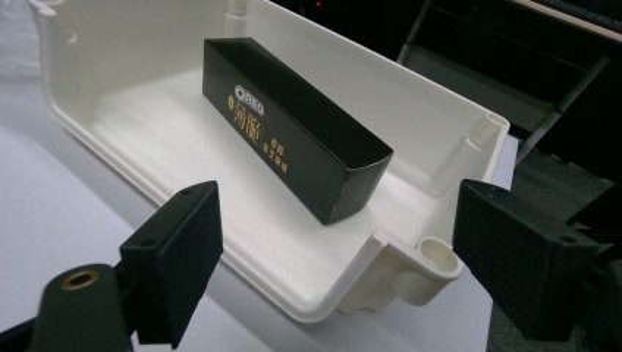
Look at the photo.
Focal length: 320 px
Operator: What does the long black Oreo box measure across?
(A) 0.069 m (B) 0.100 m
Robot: (A) 0.069 m
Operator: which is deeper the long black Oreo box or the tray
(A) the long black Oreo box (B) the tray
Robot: (B) the tray
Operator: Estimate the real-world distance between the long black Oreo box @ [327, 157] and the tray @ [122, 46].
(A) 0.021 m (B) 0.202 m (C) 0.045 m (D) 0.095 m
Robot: (B) 0.202 m
